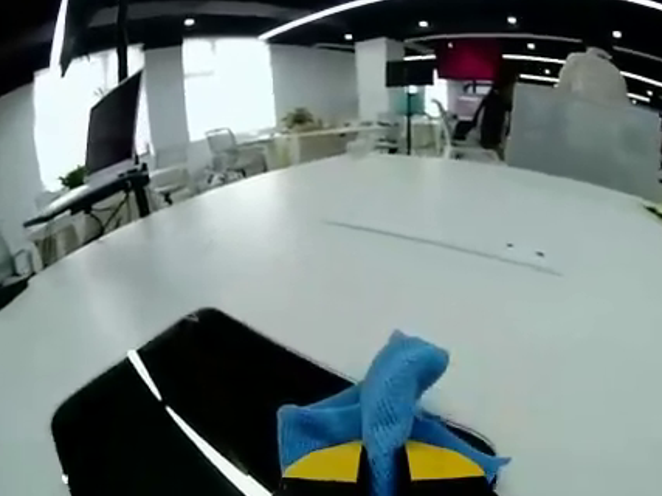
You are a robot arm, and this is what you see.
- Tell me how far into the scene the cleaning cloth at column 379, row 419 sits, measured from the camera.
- 9.9 cm.
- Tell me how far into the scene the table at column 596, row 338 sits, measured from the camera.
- 15.9 cm.
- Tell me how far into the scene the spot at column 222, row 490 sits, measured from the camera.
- 10.3 cm.
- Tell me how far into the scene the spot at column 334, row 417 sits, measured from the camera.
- 12.1 cm.
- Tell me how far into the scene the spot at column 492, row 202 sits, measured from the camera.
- 45.5 cm.
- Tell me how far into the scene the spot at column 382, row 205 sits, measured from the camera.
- 46.9 cm.
